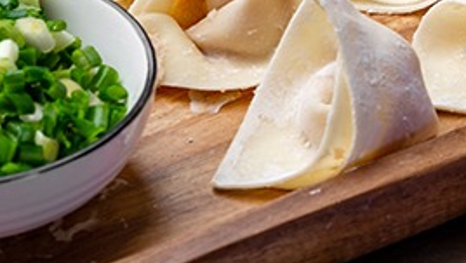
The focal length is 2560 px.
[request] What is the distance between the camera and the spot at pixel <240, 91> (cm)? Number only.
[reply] 69.3
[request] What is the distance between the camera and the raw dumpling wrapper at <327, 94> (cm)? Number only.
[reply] 65.9
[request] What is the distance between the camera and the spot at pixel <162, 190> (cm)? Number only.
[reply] 65.8
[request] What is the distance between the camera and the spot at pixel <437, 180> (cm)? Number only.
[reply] 64.4
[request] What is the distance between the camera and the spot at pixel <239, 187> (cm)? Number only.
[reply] 65.1
